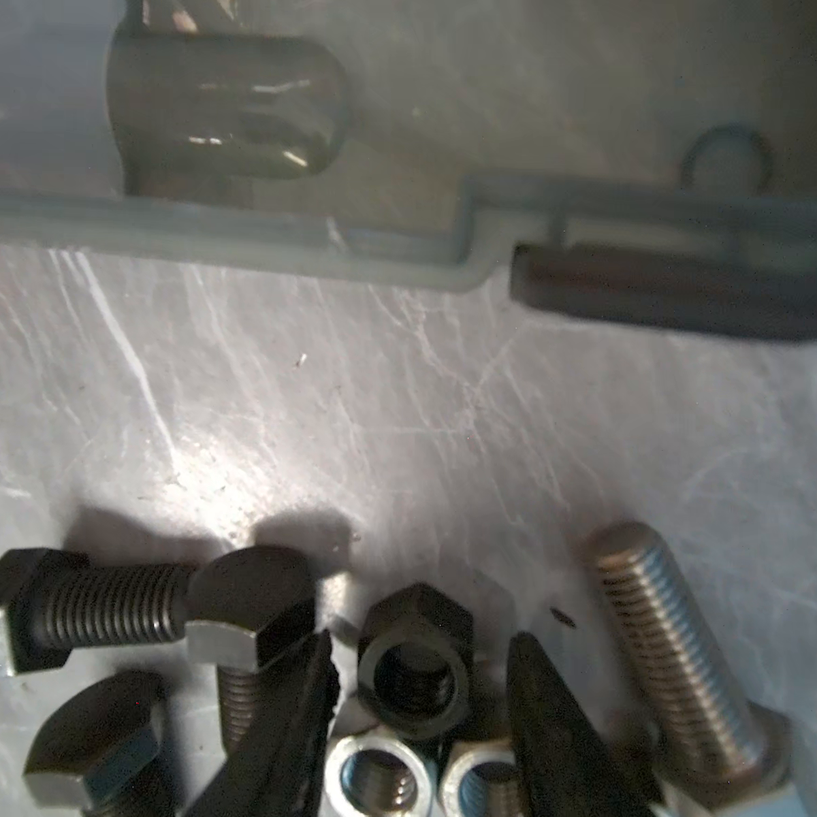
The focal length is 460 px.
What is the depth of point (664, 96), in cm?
8.4
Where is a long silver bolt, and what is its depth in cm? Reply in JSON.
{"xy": [717, 741], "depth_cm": 8.0}
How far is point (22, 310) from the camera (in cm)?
10.8
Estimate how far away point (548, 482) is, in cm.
9.7
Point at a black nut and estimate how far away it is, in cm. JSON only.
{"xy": [418, 631], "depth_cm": 9.1}
